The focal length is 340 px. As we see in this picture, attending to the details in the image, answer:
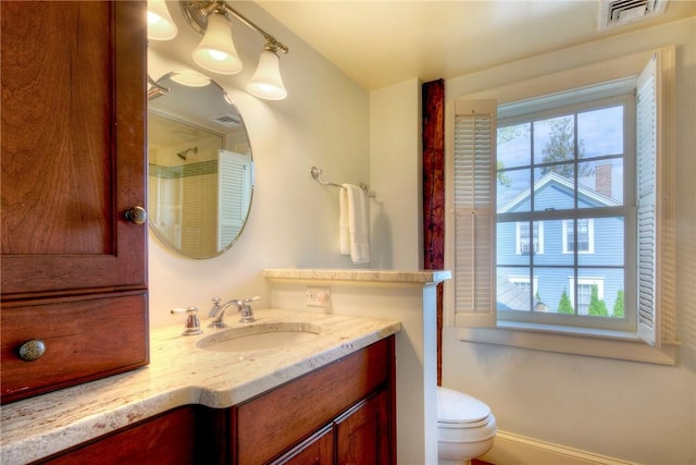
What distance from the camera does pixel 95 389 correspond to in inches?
22.8

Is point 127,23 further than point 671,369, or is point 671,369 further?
point 671,369

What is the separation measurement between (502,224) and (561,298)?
53cm

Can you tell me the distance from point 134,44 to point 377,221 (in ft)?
5.65

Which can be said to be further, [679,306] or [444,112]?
[444,112]

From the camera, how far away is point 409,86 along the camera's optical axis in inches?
85.7

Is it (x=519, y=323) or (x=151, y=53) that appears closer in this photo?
(x=151, y=53)

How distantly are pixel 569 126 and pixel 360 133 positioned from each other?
122 cm

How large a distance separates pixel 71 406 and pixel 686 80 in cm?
249

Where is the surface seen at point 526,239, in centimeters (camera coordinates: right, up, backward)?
(108, -4, -204)

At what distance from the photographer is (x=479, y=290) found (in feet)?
6.32

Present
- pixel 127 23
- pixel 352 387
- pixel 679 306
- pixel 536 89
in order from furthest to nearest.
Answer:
pixel 536 89, pixel 679 306, pixel 352 387, pixel 127 23

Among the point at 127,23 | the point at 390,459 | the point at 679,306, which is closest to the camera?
the point at 127,23

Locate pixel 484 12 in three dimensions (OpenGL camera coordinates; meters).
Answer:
(0.63, 1.01, -1.56)

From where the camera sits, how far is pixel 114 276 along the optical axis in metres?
0.64

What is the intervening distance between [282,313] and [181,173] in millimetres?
651

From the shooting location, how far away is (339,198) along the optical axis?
1.94 m

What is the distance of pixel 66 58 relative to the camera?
0.59 m

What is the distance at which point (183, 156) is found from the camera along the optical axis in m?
1.18

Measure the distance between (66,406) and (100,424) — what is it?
0.23ft

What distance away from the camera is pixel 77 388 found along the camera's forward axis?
1.90ft

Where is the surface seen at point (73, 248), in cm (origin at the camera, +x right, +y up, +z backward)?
(-48, -3, -59)

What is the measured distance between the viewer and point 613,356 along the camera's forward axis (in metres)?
1.70
